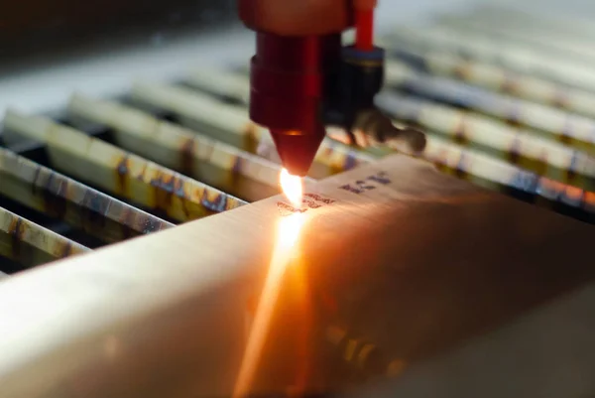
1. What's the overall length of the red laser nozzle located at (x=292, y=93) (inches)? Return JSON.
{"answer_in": 1.9}
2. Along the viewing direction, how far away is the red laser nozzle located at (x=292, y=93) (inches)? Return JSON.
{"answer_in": 18.5}
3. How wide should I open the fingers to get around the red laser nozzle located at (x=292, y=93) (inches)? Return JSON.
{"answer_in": 1.0}
